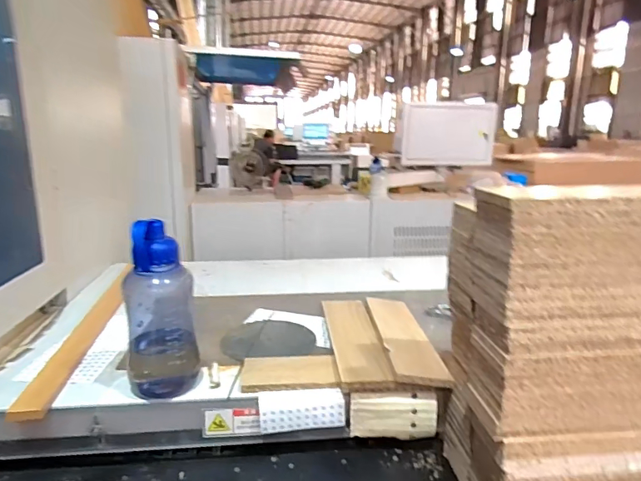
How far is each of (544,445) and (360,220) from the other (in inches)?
81.57

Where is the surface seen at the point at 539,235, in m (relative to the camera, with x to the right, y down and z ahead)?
(0.241, -0.006, 0.509)

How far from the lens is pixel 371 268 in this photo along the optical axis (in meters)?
1.316

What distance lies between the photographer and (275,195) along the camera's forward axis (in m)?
2.765

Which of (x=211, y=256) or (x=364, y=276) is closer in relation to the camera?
(x=364, y=276)

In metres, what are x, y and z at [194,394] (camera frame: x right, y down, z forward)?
(-0.194, 0.237, 0.711)

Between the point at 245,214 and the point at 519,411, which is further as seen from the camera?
the point at 245,214

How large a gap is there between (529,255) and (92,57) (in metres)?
1.393

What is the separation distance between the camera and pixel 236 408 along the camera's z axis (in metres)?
0.706

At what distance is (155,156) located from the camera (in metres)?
1.978

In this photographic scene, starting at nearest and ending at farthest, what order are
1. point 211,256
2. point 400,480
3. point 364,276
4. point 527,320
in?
point 527,320
point 400,480
point 364,276
point 211,256

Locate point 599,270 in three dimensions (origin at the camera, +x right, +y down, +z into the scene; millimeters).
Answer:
(318, 35, 526)

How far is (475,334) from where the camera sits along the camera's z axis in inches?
23.81

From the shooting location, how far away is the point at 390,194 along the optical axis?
2718mm

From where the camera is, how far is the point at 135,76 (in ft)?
5.524

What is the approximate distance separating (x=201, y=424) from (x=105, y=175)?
1079 millimetres

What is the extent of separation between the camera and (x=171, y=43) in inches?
84.79

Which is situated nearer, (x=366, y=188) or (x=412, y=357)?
(x=412, y=357)

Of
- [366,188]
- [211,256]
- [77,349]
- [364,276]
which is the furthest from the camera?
[366,188]

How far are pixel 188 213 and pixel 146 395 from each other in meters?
1.874

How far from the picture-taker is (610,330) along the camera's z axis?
540 millimetres

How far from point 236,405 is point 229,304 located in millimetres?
371

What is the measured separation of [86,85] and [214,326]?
89.7 centimetres
